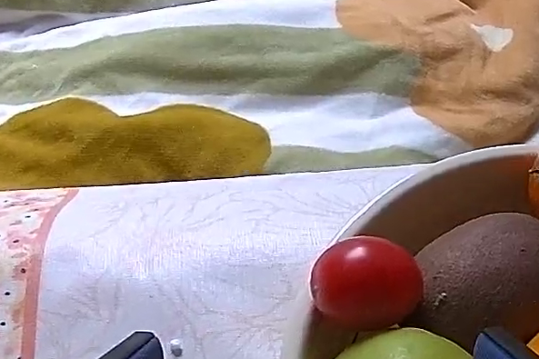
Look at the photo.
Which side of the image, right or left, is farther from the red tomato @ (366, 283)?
left
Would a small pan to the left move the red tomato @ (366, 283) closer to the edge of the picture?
yes
